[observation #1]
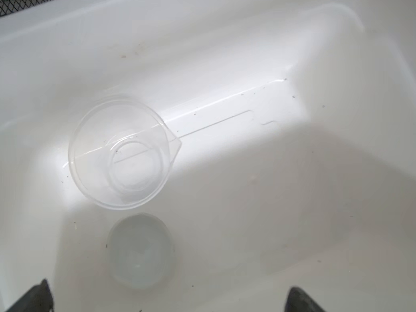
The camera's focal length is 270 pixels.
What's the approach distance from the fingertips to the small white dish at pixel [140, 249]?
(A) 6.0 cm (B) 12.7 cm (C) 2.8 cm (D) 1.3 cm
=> (B) 12.7 cm
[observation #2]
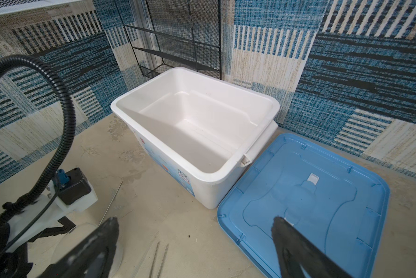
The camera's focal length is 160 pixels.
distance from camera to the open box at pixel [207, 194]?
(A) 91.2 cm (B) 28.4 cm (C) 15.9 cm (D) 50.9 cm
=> (B) 28.4 cm
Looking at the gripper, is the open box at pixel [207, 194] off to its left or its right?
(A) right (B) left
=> (A) right
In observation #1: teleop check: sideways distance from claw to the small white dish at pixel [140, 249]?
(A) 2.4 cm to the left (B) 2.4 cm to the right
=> (A) 2.4 cm to the left
